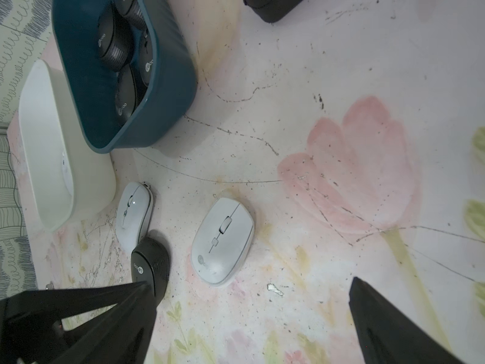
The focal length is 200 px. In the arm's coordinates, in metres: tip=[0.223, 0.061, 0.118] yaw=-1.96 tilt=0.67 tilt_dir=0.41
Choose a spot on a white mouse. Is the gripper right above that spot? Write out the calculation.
White mouse: pixel (224, 235)
Spot straight below the gripper: (309, 236)
Gap right in the image ~ -0.080 m
Gap up in the image ~ -0.005 m
Image right, in the arm's axes = (cos(yaw), sin(yaw)) = (cos(-1.96), sin(-1.96)) = (-0.379, -0.925)
Image up, in the arm's axes = (-sin(yaw), cos(yaw)) = (0.925, -0.379)
Move = gap right * image right + gap up * image up = -0.080 * (-0.379, -0.925) + (-0.005) * (0.925, -0.379) = (0.026, 0.076) m
New position = tip + move = (0.223, 0.061) + (0.026, 0.076) = (0.249, 0.137) m
Distance to move = sqrt(0.026**2 + 0.076**2) = 0.080 m
Lined up (within 0.02 m)? 0.080 >= 0.02, so no
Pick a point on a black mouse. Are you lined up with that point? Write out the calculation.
Black mouse: pixel (115, 42)
Spot straight below the gripper: (309, 236)
Gap right in the image ~ -0.251 m
Gap up in the image ~ 0.219 m
Image right, in the arm's axes = (cos(yaw), sin(yaw)) = (cos(-1.96), sin(-1.96)) = (-0.379, -0.925)
Image up, in the arm's axes = (-sin(yaw), cos(yaw)) = (0.925, -0.379)
Move = gap right * image right + gap up * image up = -0.251 * (-0.379, -0.925) + 0.219 * (0.925, -0.379) = (0.298, 0.149) m
New position = tip + move = (0.223, 0.061) + (0.298, 0.149) = (0.521, 0.210) m
Distance to move = sqrt(0.298**2 + 0.149**2) = 0.333 m
Lined up (within 0.02 m)? 0.333 >= 0.02, so no
